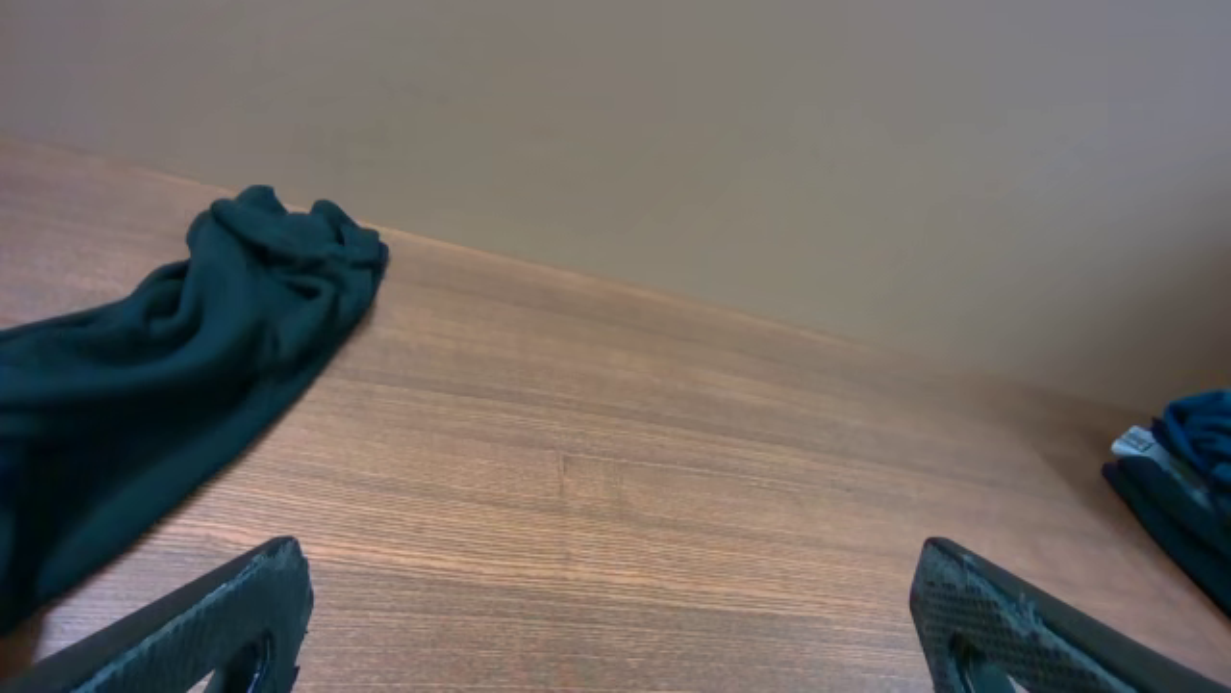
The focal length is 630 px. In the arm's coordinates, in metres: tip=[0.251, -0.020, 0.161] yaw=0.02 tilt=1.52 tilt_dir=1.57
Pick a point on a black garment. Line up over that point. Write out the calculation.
Black garment: pixel (147, 382)
Spot straight below the gripper: below the image
Offset right in the image: about -0.175 m
Offset up in the image: about 0.166 m
Image right, in the arm's axes = (cos(yaw), sin(yaw)) = (cos(0.02), sin(0.02)) = (1.000, 0.020)
Image up, in the arm's axes = (-sin(yaw), cos(yaw)) = (-0.020, 1.000)
Move = offset right * image right + offset up * image up = -0.175 * (1.000, 0.020) + 0.166 * (-0.020, 1.000) = (-0.178, 0.163) m
New position = tip + move = (0.251, -0.020) + (-0.178, 0.163) = (0.073, 0.143) m
Distance to move = sqrt((-0.178)^2 + 0.163^2) = 0.241 m
Lined up before moving (within 0.02 m)? 0.241 >= 0.02, so no
